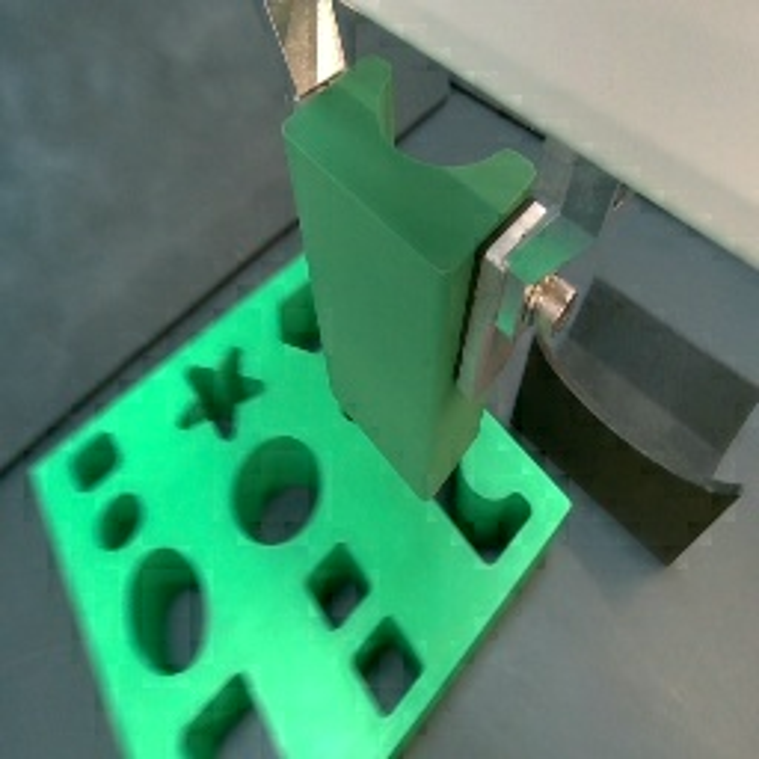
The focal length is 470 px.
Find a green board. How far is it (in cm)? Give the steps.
Location: (179, 487)
Edges: (118, 397), (429, 707)
Size in the image = √((429 - 118)² + (707 - 397)²) = 439 px
Physical size ≈ 23.2 cm
Distance = focal length · physical size / size in the image = 470 · 23.2 / 439 = 24.8 cm
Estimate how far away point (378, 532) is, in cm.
24.9
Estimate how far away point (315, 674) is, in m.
0.219
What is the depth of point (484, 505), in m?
0.261
